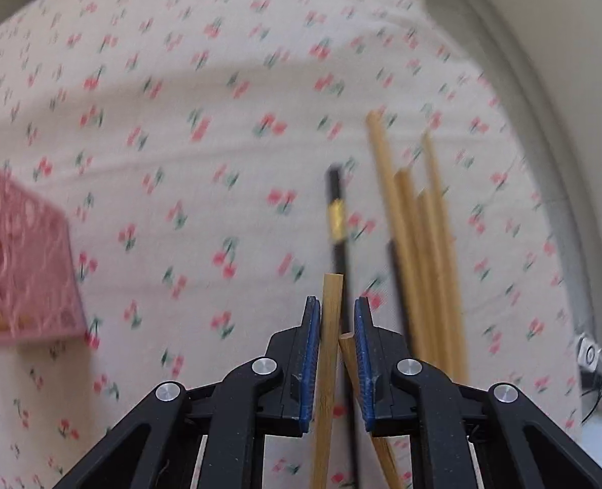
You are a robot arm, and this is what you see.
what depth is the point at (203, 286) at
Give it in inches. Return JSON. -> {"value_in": 5.8}
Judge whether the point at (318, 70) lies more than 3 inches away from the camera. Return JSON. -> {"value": true}
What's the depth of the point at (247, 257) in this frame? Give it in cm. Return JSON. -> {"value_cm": 15.3}
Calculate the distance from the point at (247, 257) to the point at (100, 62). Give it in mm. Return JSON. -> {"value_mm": 171}
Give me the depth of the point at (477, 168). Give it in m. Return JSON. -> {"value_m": 0.184}
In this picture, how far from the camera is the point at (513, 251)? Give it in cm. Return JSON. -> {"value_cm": 17.5}
